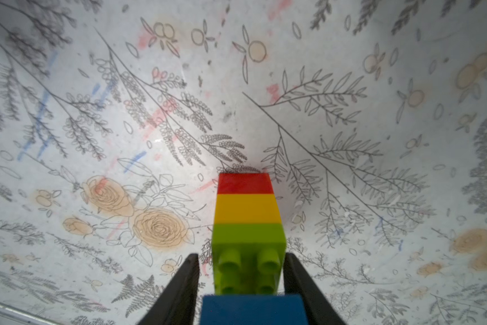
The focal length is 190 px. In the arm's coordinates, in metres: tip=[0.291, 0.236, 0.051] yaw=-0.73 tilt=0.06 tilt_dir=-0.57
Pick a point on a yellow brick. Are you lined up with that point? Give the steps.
Yellow brick: pixel (246, 208)
Going straight down, the gripper lands at: (242, 263)
Error right in the picture ≈ 0.002 m
Error up in the picture ≈ 0.025 m
Picture right, in the arm's axes = (cos(yaw), sin(yaw)) = (cos(-0.73), sin(-0.73)) = (0.745, -0.667)
Picture up, in the arm's axes = (-sin(yaw), cos(yaw)) = (0.667, 0.745)
Move = error right · picture right + error up · picture up = 0.002 · (0.745, -0.667) + 0.025 · (0.667, 0.745) = (0.018, 0.017) m
Goal = tip + move = (0.291, 0.236) + (0.018, 0.017) = (0.309, 0.253) m
Length of the move = √(0.018² + 0.017²) = 0.025 m
Lined up (within 0.02 m)? 0.025 ≥ 0.02, so no
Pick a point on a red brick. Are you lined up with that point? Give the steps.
Red brick: pixel (243, 183)
Going straight down, the gripper lands at: (242, 263)
Error right in the picture ≈ 0.002 m
Error up in the picture ≈ 0.026 m
Picture right, in the arm's axes = (cos(yaw), sin(yaw)) = (cos(-0.73), sin(-0.73)) = (0.745, -0.667)
Picture up, in the arm's axes = (-sin(yaw), cos(yaw)) = (0.667, 0.745)
Move = error right · picture right + error up · picture up = 0.002 · (0.745, -0.667) + 0.026 · (0.667, 0.745) = (0.019, 0.018) m
Goal = tip + move = (0.291, 0.236) + (0.019, 0.018) = (0.310, 0.254) m
Length of the move = √(0.019² + 0.018²) = 0.026 m
Lined up (within 0.02 m)? 0.026 ≥ 0.02, so no
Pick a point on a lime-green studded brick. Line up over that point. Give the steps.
Lime-green studded brick: pixel (247, 235)
Going straight down, the gripper lands at: (242, 263)
Error right in the picture ≈ 0.002 m
Error up in the picture ≈ 0.023 m
Picture right, in the arm's axes = (cos(yaw), sin(yaw)) = (cos(-0.73), sin(-0.73)) = (0.745, -0.667)
Picture up, in the arm's axes = (-sin(yaw), cos(yaw)) = (0.667, 0.745)
Move = error right · picture right + error up · picture up = 0.002 · (0.745, -0.667) + 0.023 · (0.667, 0.745) = (0.017, 0.016) m
Goal = tip + move = (0.291, 0.236) + (0.017, 0.016) = (0.308, 0.252) m
Length of the move = √(0.017² + 0.016²) = 0.023 m
Lined up before the move (within 0.02 m)? 0.023 ≥ 0.02, so no
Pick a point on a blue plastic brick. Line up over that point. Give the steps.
Blue plastic brick: pixel (254, 310)
Going straight down, the gripper lands at: (242, 263)
Error right in the picture ≈ 0.001 m
Error up in the picture ≈ 0.024 m (measured in the arm's xy plane; from this camera angle, the point appears below the landing spot)
Picture right, in the arm's axes = (cos(yaw), sin(yaw)) = (cos(-0.73), sin(-0.73)) = (0.745, -0.667)
Picture up, in the arm's axes = (-sin(yaw), cos(yaw)) = (0.667, 0.745)
Move = error right · picture right + error up · picture up = 0.001 · (0.745, -0.667) + 0.024 · (0.667, 0.745) = (0.017, 0.017) m
Goal = tip + move = (0.291, 0.236) + (0.017, 0.017) = (0.308, 0.253) m
Length of the move = √(0.017² + 0.017²) = 0.024 m
Lined up before the move (within 0.02 m)? 0.024 ≥ 0.02, so no
